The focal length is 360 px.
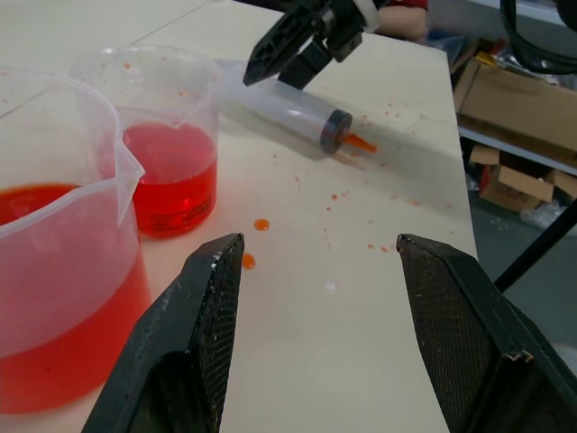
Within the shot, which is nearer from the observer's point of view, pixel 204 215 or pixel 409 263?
pixel 409 263

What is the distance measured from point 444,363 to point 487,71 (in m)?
1.460

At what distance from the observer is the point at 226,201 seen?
0.249 meters

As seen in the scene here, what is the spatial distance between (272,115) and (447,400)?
0.274m

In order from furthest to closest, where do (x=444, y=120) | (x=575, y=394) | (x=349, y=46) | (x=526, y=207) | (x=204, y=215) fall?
(x=526, y=207)
(x=444, y=120)
(x=349, y=46)
(x=204, y=215)
(x=575, y=394)

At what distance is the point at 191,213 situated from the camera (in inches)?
8.44

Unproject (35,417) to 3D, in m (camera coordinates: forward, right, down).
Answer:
(0.142, -0.102, 0.080)

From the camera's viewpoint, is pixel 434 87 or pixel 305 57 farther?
pixel 434 87

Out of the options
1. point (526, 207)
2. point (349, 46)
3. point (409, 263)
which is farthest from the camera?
point (526, 207)

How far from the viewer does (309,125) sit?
0.289 metres

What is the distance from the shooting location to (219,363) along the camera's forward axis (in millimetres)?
72

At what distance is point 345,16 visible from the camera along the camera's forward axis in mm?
263

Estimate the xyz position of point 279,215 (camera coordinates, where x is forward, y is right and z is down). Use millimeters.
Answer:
(247, -6, -2)

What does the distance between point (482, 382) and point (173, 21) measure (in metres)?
0.551

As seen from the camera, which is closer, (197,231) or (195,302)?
(195,302)

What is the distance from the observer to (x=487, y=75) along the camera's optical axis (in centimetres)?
125.0

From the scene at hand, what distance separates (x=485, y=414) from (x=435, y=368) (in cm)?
1.7

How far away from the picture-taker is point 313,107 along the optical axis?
28.9 cm

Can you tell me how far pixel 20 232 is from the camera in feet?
0.288

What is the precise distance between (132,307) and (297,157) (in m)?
0.183

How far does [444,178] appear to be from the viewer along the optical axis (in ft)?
1.017

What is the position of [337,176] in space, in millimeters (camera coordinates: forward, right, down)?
(287, 40, -34)

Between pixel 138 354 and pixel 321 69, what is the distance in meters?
0.295
